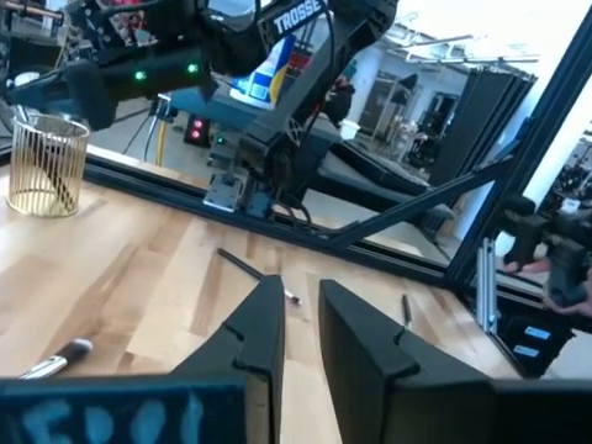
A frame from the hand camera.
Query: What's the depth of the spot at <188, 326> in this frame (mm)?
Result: The camera is 367 mm from the spot at <188, 326>.
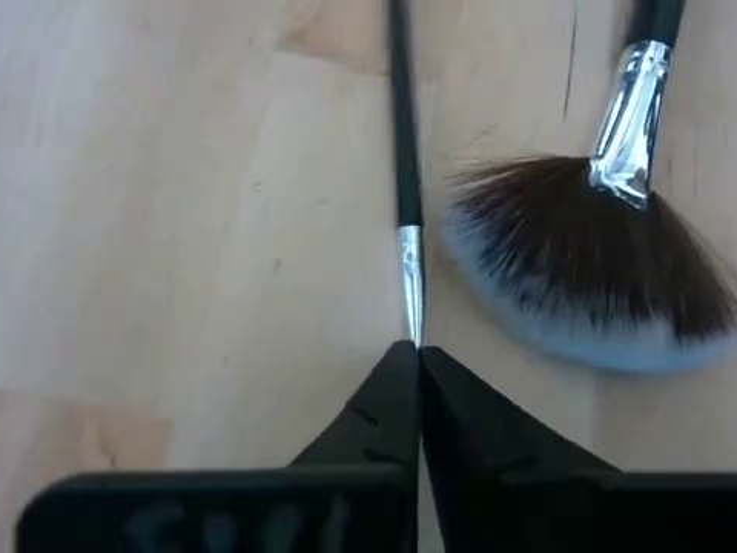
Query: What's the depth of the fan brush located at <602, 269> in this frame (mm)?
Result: The camera is 104 mm from the fan brush located at <602, 269>.
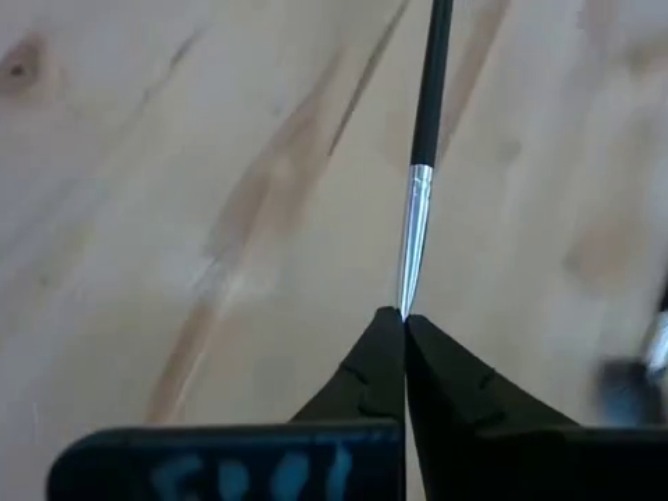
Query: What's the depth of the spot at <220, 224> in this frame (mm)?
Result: The camera is 136 mm from the spot at <220, 224>.
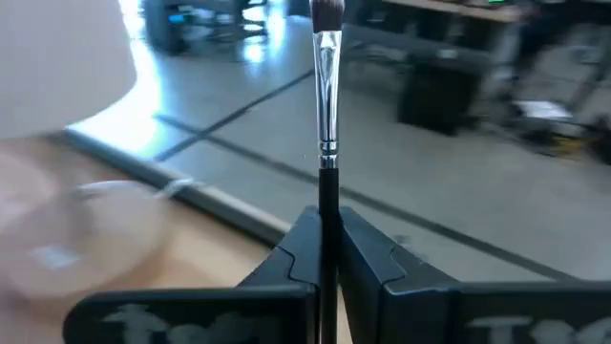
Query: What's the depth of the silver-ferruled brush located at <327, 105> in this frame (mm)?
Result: The camera is 95 mm from the silver-ferruled brush located at <327, 105>.
